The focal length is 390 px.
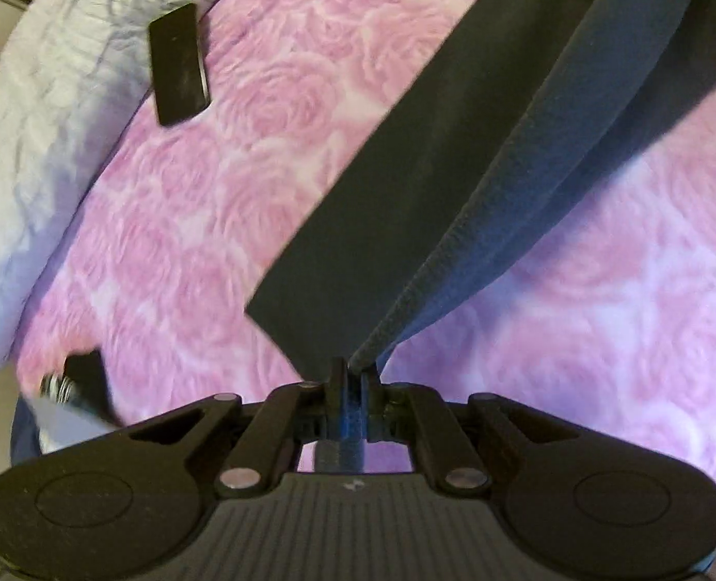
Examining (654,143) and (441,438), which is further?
(654,143)

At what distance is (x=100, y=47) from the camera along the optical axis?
1.051ft

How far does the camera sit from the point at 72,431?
33.7cm

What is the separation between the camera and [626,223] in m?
0.243

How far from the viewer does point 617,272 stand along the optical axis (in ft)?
0.806

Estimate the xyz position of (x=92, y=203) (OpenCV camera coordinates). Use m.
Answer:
(-0.365, -0.118, 0.428)

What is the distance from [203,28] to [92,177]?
0.806 feet

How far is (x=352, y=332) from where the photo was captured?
0.308m

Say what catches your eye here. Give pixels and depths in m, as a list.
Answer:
- bed (207, 214): 0.367 m

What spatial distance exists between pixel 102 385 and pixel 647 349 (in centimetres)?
58.5

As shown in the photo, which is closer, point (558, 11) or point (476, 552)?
point (476, 552)

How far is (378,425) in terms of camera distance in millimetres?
109

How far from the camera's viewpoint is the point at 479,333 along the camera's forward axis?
0.927 ft

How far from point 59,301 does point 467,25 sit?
2.080 ft

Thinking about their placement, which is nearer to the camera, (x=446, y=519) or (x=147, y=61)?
(x=446, y=519)

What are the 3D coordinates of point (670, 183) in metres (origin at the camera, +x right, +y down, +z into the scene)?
(0.252, -0.087, 0.227)

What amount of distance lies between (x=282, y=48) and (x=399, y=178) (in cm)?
20.5

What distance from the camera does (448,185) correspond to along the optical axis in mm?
279
